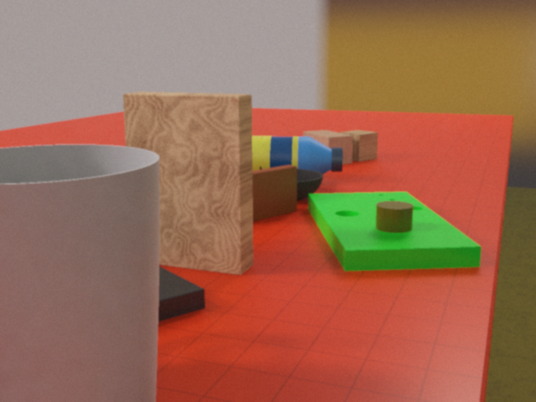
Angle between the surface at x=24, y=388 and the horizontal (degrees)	86
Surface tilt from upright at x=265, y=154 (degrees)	21
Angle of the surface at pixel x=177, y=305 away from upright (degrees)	0
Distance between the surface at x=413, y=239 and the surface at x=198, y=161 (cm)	17.4
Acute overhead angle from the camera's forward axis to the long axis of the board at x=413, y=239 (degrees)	5
